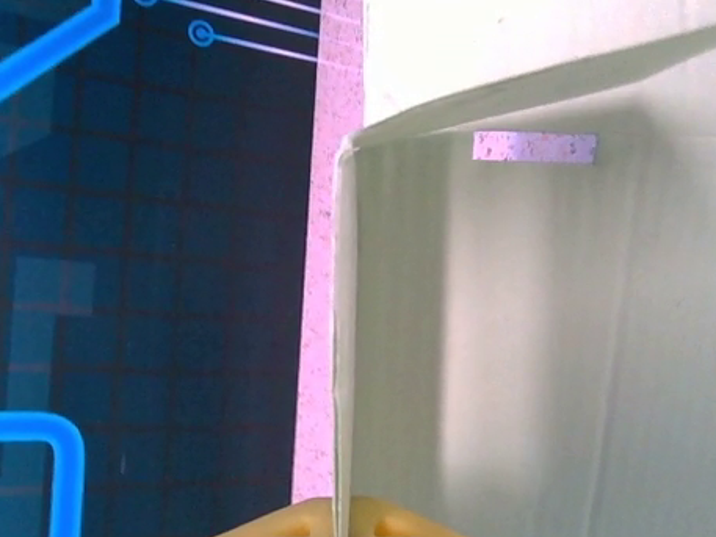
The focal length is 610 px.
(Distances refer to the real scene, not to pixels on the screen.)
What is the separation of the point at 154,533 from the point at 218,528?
0.04 m

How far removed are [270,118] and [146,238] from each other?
0.12 metres

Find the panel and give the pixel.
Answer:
(494, 342)

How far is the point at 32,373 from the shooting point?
36.2cm

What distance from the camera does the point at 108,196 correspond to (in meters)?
0.39

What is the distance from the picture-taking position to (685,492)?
5.91 inches

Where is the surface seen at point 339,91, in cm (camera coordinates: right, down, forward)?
(-1.3, -11.7, 41.4)

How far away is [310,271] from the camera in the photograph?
1.415 feet

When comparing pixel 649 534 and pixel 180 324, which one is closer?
pixel 649 534

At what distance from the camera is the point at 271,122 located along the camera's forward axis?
439 millimetres

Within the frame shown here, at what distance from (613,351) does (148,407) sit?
32.0 centimetres

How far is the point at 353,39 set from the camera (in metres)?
0.40

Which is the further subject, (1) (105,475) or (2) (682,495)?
(1) (105,475)

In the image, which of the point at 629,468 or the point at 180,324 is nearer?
the point at 629,468

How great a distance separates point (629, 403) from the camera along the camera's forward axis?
15.0 cm

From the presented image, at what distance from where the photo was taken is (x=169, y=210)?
15.93 inches

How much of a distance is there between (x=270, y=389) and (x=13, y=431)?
16.4 centimetres

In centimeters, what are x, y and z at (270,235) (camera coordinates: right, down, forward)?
(-6.2, -2.3, 43.2)
